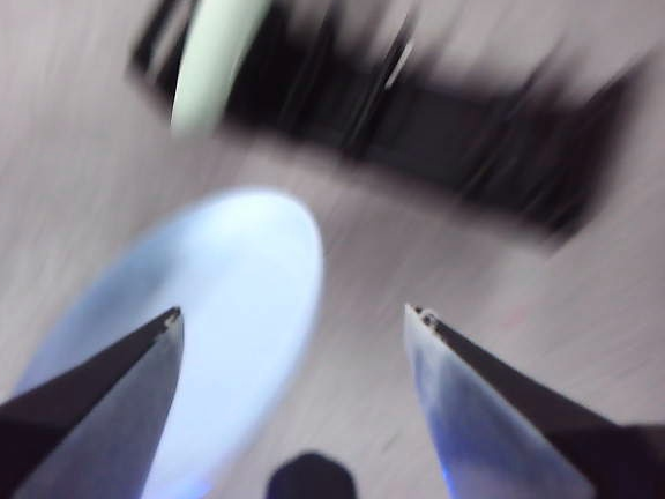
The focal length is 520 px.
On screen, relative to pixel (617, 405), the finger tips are higher.
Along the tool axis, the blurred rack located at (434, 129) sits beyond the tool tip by 347 mm.
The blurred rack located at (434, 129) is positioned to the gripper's right.
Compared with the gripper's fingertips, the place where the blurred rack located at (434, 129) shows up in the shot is higher.
